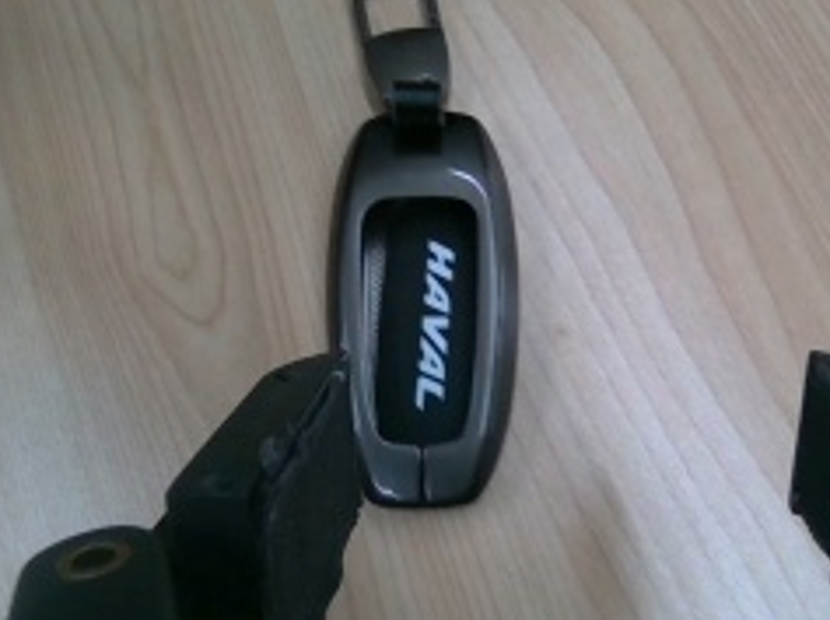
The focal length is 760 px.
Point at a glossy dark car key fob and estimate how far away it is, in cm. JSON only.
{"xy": [425, 239], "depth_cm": 17.0}
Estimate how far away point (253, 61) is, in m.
0.194
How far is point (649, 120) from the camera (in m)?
0.191
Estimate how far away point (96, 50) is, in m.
0.194
